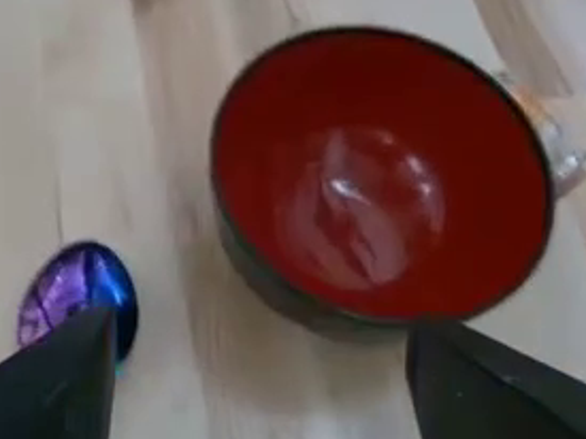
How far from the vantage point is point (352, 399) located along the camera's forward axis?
0.864 ft

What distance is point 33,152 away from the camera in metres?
0.282

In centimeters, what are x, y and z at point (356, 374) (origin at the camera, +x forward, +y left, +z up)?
(26.9, -2.3, -5.9)

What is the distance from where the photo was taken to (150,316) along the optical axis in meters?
0.261

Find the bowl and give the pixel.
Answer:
(382,186)

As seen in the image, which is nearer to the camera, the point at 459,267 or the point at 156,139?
the point at 459,267

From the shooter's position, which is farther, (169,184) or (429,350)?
(169,184)

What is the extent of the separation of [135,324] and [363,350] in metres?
0.088

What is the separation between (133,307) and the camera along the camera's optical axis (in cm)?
25.2

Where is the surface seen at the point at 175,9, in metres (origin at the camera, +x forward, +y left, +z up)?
(0.332, 0.058, 0.102)

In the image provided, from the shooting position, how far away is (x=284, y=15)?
0.344 metres

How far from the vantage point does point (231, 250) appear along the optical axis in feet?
0.713

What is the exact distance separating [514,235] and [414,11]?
0.169 metres

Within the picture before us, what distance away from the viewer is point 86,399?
0.276ft

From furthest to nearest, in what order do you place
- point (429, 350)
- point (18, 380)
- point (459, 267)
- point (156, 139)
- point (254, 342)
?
point (156, 139) → point (254, 342) → point (459, 267) → point (429, 350) → point (18, 380)

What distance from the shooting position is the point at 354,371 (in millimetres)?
268

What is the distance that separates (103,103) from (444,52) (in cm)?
14.4

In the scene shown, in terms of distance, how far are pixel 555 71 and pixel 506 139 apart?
0.132 m
